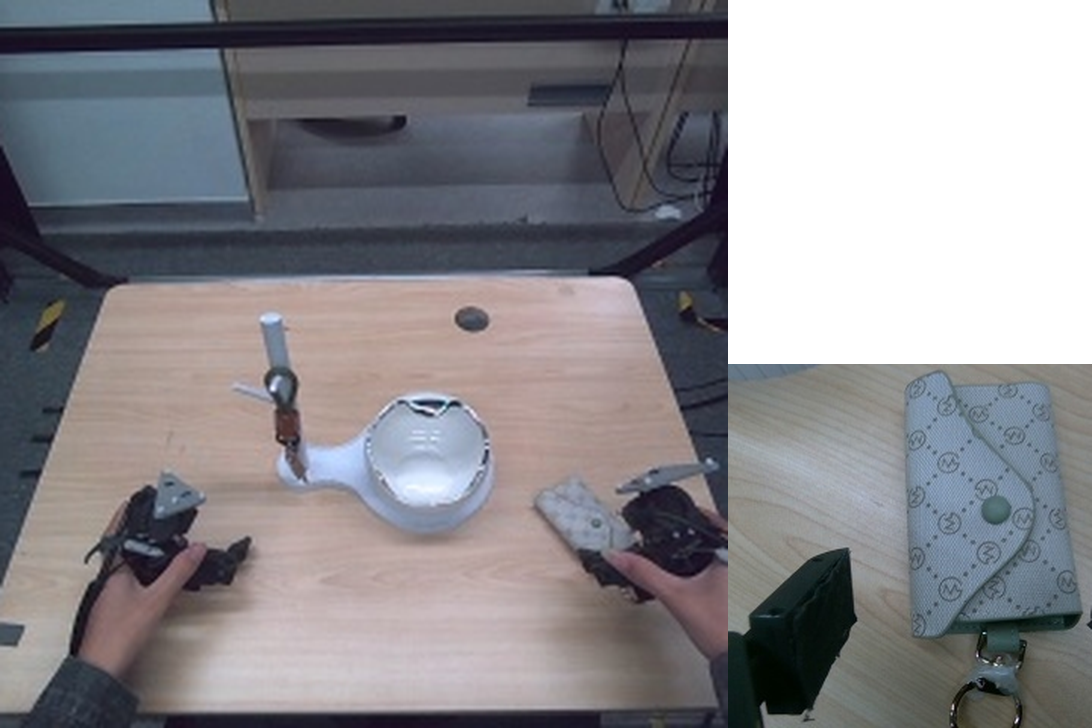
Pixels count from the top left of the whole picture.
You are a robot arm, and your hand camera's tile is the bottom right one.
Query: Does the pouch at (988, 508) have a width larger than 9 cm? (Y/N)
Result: N
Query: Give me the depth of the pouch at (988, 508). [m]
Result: That's 0.12 m.
